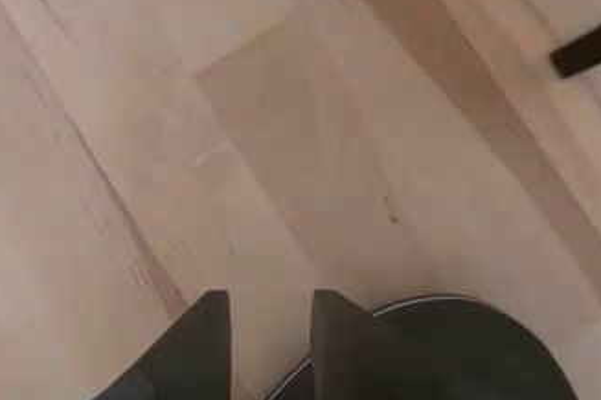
Question: Starting from the current fingertip position, how should the arm move in the gripper frame to reach the slide at (484, 355)? I need it in millimeters. A rough figure will do. Tell me briefly.
Answer: 72 millimeters right, 54 millimeters down and 65 millimeters forward.

